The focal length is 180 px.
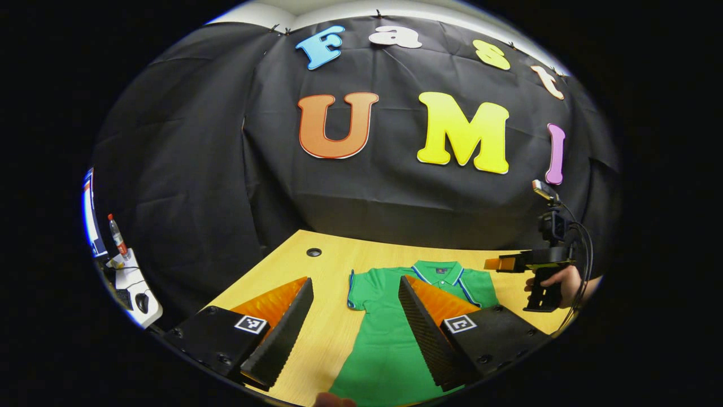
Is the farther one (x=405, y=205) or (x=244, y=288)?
(x=405, y=205)

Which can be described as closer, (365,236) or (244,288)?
(244,288)

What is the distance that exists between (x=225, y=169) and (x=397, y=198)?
64.6cm

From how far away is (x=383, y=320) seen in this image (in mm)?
315

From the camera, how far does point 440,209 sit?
57.3 centimetres

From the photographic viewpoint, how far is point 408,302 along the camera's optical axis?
0.113 metres

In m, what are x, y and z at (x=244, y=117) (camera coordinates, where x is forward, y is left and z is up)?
(0.539, 0.474, 0.422)

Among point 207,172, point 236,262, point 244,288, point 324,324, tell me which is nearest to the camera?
point 324,324

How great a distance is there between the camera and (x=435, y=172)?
1.778 ft

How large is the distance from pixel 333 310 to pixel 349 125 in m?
0.619

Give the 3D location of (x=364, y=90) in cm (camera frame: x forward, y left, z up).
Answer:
(50.2, -1.4, 46.3)

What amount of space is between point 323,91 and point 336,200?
1.549 feet

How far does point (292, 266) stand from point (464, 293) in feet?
1.635

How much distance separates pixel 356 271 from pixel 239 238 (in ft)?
1.665

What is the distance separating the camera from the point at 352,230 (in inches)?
26.72

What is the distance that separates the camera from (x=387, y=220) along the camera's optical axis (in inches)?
24.80

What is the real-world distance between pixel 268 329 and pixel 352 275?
40.7cm

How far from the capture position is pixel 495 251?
1.867 ft

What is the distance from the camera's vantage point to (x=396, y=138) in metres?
0.542

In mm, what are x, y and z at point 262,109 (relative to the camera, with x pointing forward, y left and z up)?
(540, 391, 446)

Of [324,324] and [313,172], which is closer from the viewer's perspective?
[324,324]

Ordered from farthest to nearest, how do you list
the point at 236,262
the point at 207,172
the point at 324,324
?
1. the point at 236,262
2. the point at 207,172
3. the point at 324,324

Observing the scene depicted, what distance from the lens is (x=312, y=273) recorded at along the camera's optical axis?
46.5 centimetres
